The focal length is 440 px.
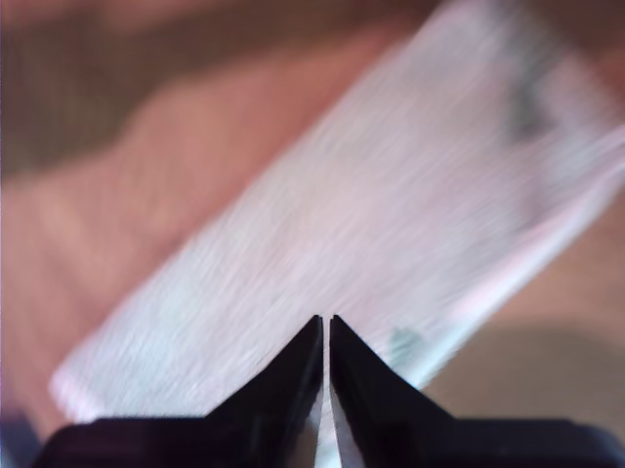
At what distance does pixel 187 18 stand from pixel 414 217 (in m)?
0.182

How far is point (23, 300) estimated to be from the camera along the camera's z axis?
0.243 metres

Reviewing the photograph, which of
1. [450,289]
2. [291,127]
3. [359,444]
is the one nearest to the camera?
[359,444]

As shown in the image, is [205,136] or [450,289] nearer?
[450,289]

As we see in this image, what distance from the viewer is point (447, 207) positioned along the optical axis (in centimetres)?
23.5

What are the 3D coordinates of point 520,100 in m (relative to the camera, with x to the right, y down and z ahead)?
(0.110, -0.074, 0.243)

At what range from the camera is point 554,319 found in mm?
220

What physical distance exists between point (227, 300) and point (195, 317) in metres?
0.018

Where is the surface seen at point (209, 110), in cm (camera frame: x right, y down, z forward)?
(-6.4, -7.3, 25.7)

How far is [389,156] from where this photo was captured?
243 millimetres

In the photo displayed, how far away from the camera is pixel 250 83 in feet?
0.848

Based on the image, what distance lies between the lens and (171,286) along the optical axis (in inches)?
9.37

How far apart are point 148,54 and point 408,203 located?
0.587 ft

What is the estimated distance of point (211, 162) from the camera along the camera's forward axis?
0.251 m

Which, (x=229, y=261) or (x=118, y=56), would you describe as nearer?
(x=229, y=261)

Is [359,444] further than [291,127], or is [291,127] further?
[291,127]

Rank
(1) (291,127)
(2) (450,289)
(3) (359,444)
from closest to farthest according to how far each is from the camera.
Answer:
(3) (359,444) < (2) (450,289) < (1) (291,127)

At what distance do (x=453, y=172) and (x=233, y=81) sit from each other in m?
0.136

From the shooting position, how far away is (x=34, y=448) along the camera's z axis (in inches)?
8.86

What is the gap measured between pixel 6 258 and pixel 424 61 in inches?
10.25

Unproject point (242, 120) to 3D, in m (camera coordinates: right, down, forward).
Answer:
(-0.044, -0.067, 0.254)

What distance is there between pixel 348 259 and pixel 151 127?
13.8 centimetres

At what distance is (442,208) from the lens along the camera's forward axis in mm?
235
